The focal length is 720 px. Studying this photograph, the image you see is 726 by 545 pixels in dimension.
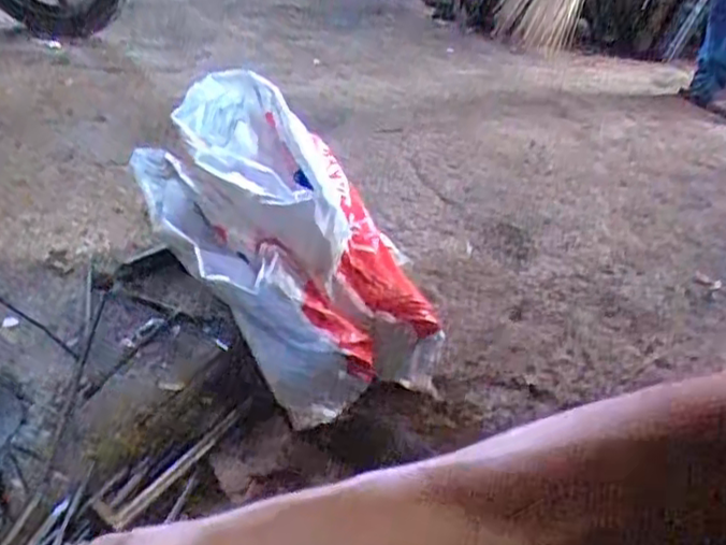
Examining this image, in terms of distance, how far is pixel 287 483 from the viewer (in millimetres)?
702

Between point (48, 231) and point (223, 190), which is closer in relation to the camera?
point (223, 190)

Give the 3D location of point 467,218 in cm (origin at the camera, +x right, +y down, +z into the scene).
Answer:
(17.9, -9.2, 123.4)

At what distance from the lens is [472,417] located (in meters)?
0.815

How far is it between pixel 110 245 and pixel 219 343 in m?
0.300

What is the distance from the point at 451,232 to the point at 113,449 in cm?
65.8

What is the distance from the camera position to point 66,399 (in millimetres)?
751

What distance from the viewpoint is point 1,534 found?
0.598 m

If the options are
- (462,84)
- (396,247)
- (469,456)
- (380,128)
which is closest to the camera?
(469,456)

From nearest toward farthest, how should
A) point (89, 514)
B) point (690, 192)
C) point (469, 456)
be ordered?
point (469, 456), point (89, 514), point (690, 192)

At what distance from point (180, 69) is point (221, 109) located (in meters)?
0.958

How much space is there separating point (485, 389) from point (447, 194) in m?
0.551

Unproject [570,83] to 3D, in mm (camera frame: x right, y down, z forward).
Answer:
(538, -490, 1872)

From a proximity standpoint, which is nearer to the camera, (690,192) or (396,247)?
(396,247)

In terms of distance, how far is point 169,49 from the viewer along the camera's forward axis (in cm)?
192.5

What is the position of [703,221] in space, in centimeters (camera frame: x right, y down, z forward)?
(60.5, -9.0, 128.7)

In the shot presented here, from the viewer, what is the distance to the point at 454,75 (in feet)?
6.795

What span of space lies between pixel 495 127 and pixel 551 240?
49.5cm

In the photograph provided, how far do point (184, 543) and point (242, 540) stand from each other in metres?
0.027

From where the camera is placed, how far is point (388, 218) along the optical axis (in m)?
1.221

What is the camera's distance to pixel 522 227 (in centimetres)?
120.0

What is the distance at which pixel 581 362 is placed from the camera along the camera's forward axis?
91.3 cm

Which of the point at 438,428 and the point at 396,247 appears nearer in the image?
the point at 438,428
